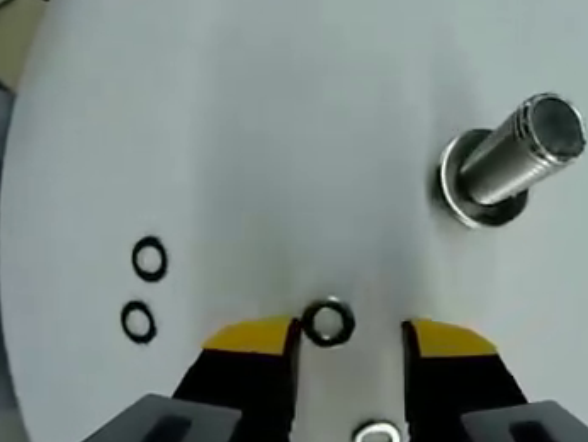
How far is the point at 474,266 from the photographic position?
0.12 meters

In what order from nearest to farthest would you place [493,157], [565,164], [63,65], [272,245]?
[565,164]
[493,157]
[272,245]
[63,65]

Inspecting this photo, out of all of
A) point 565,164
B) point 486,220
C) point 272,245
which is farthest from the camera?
point 272,245

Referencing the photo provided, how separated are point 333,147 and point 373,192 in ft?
0.08

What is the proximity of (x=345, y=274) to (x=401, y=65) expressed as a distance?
0.09 metres

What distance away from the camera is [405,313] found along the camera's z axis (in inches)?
4.97

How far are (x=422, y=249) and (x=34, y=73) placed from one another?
24.0 centimetres

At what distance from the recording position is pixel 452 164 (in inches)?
4.53

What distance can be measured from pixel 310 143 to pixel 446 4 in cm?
9.7

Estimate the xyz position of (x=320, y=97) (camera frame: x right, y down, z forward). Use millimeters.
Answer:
(10, -50, 141)

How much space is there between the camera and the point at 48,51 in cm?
17.3

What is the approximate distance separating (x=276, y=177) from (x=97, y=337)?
11.1 centimetres

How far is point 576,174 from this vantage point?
120 mm

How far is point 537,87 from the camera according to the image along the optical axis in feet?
0.42

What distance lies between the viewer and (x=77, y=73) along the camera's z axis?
16.4cm

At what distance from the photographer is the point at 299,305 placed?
0.434 feet

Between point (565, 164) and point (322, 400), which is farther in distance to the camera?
point (322, 400)

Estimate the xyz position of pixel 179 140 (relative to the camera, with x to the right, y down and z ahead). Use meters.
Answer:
(-0.050, -0.033, 0.148)

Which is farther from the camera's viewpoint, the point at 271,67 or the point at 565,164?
the point at 271,67

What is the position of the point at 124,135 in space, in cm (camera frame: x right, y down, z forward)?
(-8.0, -3.7, 15.3)

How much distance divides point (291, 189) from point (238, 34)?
7.9cm

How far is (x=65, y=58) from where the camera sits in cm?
16.8
